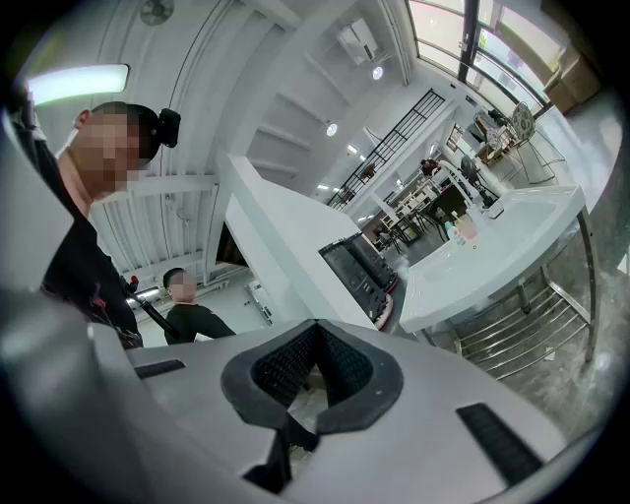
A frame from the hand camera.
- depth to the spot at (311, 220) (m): 3.19
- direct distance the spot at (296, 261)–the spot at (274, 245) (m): 0.24
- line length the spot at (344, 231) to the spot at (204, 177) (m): 3.18
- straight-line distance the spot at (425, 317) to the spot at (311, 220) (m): 2.96
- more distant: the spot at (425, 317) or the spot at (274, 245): spot at (274, 245)
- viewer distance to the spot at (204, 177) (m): 1.47
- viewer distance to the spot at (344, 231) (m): 3.83
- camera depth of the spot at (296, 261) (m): 1.01
